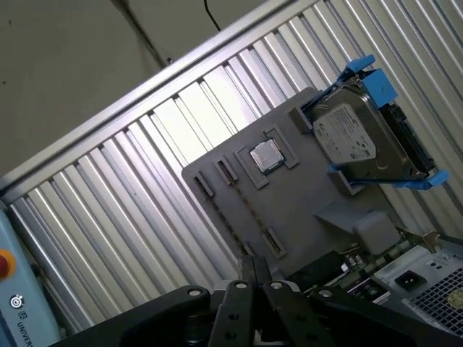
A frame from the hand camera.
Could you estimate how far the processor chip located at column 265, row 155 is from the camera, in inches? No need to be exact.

14 inches

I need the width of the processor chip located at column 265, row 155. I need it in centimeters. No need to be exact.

3 centimeters

